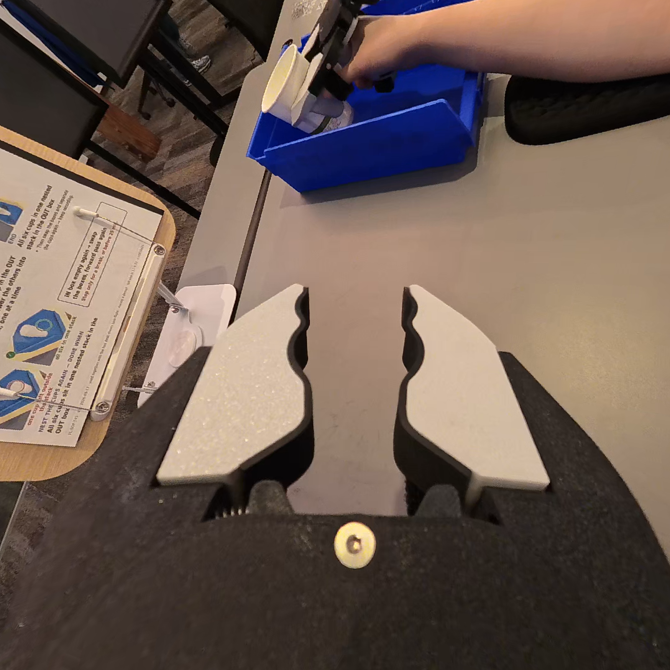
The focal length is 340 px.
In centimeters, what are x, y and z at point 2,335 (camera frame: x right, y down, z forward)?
(-32.4, -0.4, 35.9)

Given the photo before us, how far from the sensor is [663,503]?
0.755 ft

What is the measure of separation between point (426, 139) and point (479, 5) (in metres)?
0.132

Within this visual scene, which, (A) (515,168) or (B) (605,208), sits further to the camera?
(A) (515,168)

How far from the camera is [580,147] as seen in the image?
31.7 centimetres

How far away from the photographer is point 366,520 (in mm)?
55

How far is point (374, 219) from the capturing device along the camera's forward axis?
43.9 centimetres

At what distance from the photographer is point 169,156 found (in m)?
2.631

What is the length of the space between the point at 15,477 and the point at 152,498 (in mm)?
419

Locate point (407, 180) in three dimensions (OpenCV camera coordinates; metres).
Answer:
(0.098, -0.209, 0.427)

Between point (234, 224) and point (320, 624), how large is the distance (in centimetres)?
63.8

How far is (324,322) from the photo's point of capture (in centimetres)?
43.8

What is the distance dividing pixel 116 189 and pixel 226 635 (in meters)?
0.505

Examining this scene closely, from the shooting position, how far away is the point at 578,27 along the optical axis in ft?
0.892

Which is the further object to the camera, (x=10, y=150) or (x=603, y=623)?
(x=10, y=150)

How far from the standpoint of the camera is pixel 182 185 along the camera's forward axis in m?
2.350

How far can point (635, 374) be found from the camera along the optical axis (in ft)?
0.832

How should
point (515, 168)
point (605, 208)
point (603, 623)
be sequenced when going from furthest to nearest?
point (515, 168)
point (605, 208)
point (603, 623)

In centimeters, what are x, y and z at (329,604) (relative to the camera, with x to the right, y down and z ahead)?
(0.0, 3.4, 4.7)

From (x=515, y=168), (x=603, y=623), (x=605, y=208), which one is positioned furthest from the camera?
(x=515, y=168)

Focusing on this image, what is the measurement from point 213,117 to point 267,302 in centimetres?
108.8

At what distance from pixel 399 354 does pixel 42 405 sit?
0.368 m
